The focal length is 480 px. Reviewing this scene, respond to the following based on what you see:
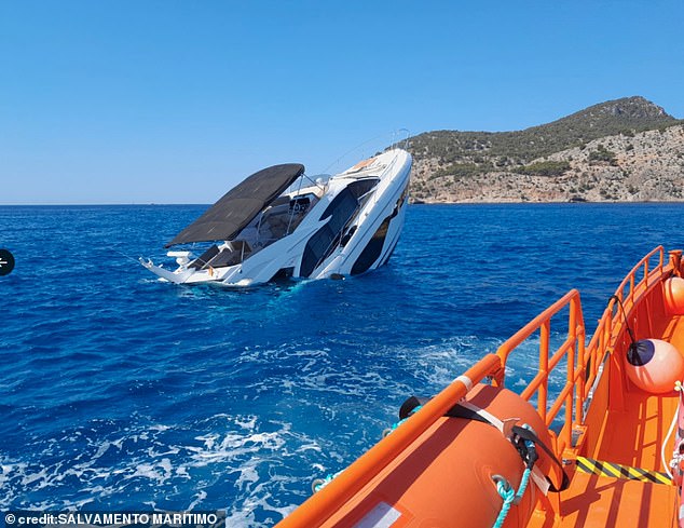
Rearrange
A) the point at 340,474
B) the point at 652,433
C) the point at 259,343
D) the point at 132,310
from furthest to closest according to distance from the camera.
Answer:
the point at 132,310
the point at 259,343
the point at 652,433
the point at 340,474

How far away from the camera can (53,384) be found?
9.52 meters

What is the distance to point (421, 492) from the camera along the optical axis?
191cm

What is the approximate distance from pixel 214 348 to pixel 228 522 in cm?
655

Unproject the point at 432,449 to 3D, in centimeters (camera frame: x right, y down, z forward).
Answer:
(41, 84, 217)

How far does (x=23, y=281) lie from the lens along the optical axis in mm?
22203

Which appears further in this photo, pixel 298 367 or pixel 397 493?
pixel 298 367

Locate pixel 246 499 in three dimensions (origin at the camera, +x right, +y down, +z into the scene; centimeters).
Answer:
(-114, 282, 578)

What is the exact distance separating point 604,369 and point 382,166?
62.5ft

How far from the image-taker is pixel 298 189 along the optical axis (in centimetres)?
2084

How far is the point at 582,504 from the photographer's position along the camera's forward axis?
3.51m

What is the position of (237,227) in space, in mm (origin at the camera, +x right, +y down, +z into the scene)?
(-3658, -1289, 16938)

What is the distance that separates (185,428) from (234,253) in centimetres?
1199

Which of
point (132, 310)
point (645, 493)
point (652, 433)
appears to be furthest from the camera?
point (132, 310)

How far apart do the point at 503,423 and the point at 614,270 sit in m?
23.1

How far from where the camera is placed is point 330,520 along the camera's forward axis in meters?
1.71

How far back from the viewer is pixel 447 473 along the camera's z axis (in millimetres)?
2055

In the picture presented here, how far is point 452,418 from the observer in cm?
246

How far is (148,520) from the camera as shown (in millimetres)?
5418

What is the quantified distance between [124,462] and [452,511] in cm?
603

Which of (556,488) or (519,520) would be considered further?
(556,488)

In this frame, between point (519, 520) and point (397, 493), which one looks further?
point (519, 520)

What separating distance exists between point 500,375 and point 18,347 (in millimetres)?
13023
